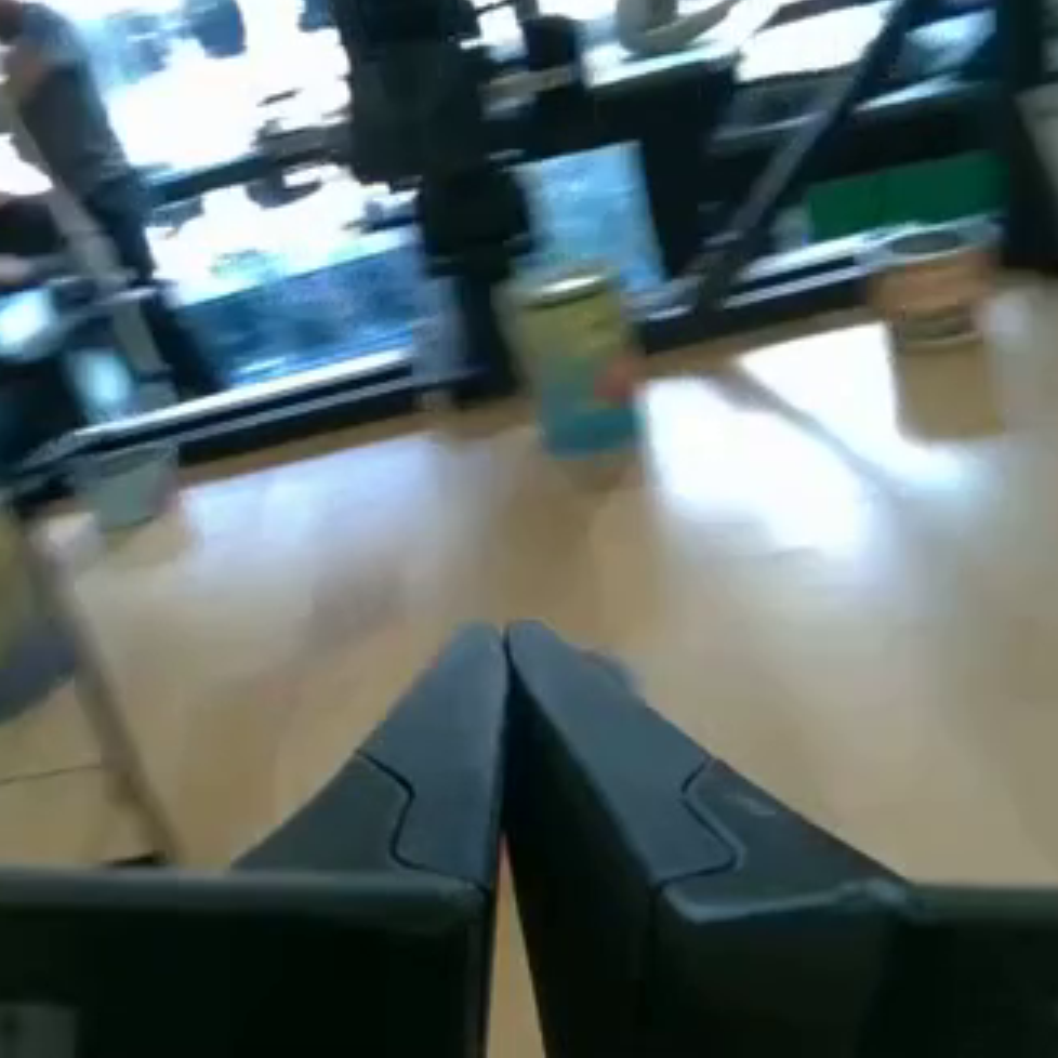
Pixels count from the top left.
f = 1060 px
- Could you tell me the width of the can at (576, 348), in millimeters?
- My estimate is 61mm.
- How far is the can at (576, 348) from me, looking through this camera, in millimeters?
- It's 578mm away.
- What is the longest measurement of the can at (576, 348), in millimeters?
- Roughly 106mm.
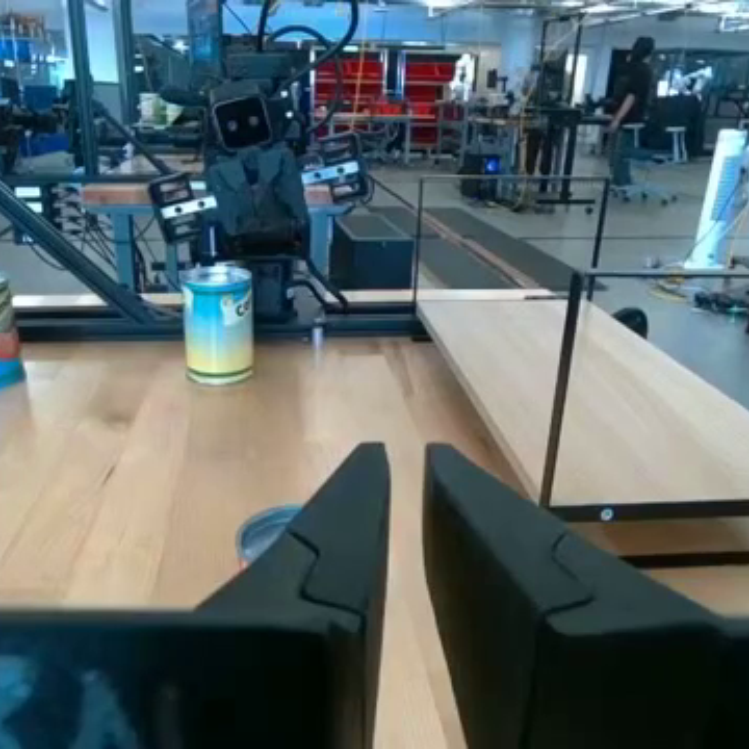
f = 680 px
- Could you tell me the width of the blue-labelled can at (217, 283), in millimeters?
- My estimate is 63mm.
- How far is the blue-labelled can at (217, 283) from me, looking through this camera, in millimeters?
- It's 616mm away.
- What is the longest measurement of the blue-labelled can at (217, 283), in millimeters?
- Roughly 111mm.
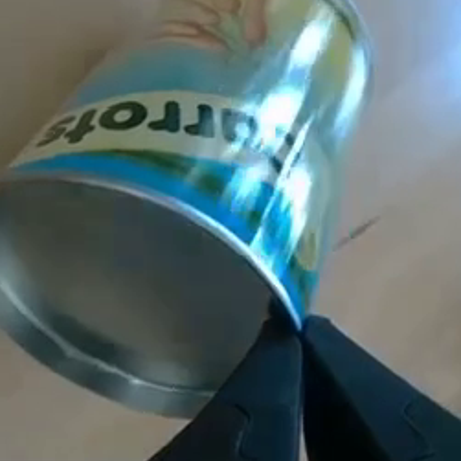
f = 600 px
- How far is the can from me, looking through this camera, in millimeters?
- It's 134mm away.
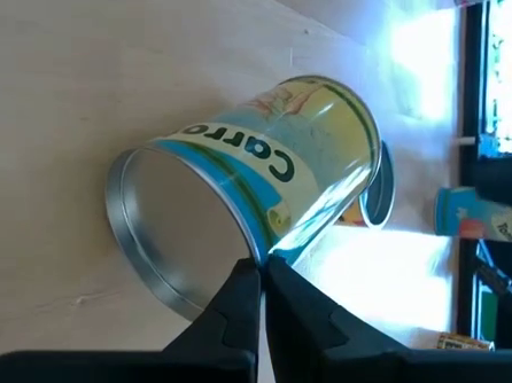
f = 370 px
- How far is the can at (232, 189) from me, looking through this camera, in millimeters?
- It's 103mm away.
